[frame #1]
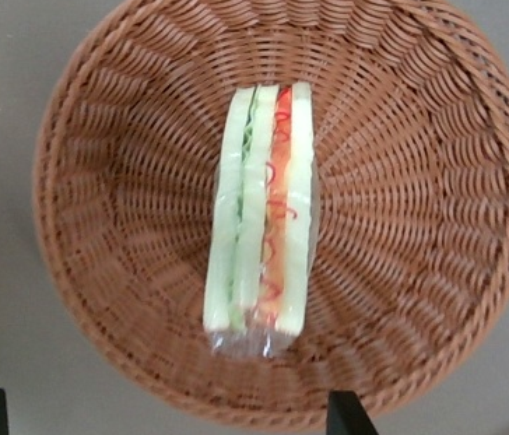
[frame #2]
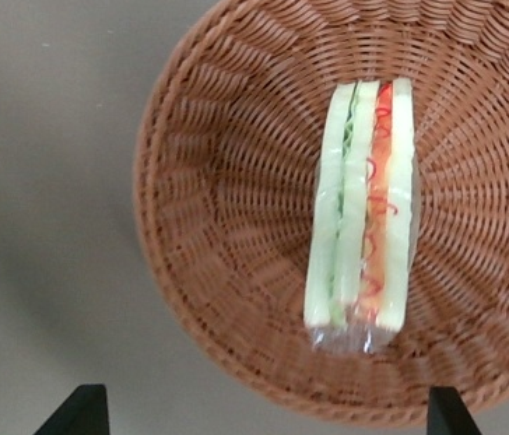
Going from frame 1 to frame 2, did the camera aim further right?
no
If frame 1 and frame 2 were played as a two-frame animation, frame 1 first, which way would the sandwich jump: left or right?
right
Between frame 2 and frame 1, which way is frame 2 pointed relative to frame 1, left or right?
left
